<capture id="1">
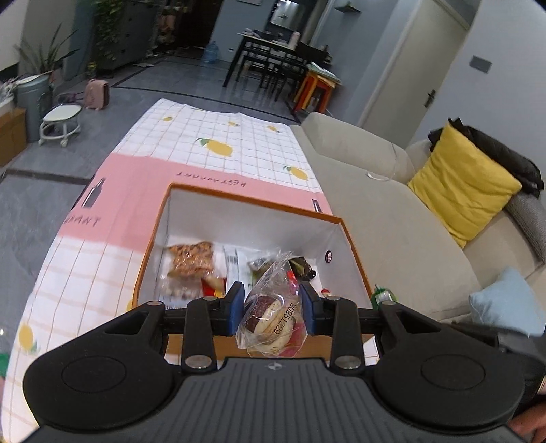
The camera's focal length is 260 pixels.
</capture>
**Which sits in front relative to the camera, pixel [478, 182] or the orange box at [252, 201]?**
the orange box at [252, 201]

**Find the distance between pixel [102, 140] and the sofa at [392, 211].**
61.5 inches

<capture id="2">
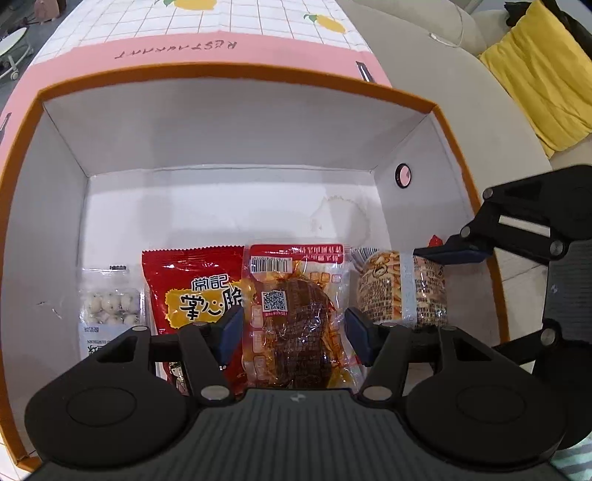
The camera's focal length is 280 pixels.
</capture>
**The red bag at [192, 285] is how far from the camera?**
6.9 inches

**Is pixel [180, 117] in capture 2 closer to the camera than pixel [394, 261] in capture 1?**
yes

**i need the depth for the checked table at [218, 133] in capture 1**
30.9 inches

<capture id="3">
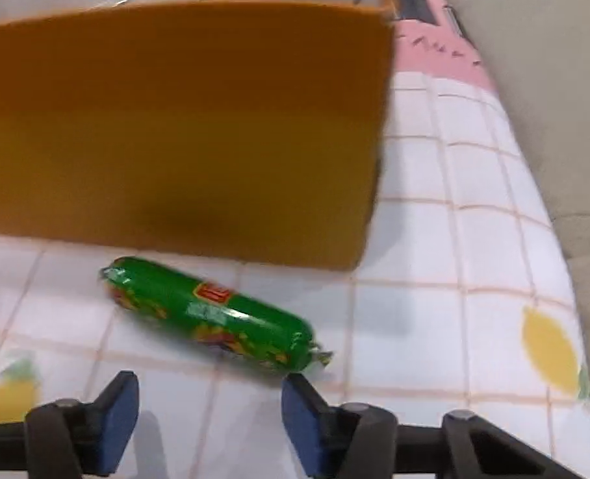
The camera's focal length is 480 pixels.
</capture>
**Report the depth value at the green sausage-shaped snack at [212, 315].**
6.3 inches

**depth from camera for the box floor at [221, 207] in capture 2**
8.9 inches

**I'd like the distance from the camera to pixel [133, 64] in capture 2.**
9.5 inches

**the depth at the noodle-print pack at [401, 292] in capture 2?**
6.1 inches

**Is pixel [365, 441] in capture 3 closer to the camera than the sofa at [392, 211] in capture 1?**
yes

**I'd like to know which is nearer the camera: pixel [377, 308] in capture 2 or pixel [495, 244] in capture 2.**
pixel [495, 244] in capture 2

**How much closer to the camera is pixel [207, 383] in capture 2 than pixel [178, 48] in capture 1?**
156.8 inches

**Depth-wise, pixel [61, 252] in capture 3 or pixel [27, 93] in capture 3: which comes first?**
pixel [27, 93] in capture 3

